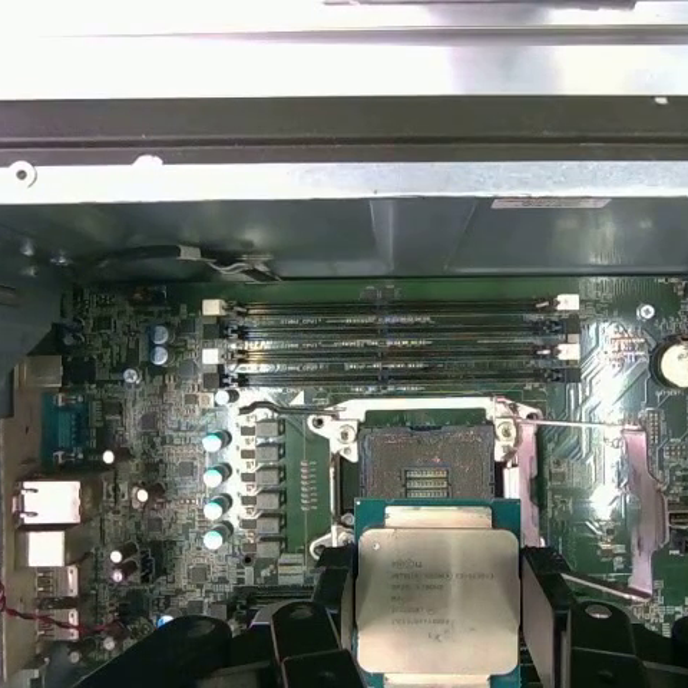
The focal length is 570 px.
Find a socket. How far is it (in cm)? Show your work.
Position in the image: (420, 459)
Opposite edges: (359, 462), (491, 460)
Size in the image = √((491 - 359)² + (462 - 460)²) = 132 px
Real size ≈ 5.8 cm
Distance = focal length · real size / size in the image = 570 · 5.8 / 132 = 25.0 cm
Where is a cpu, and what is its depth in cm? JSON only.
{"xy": [435, 594], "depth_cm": 14.6}
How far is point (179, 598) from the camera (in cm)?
24.8
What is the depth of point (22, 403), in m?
0.226
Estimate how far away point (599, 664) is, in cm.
9.2
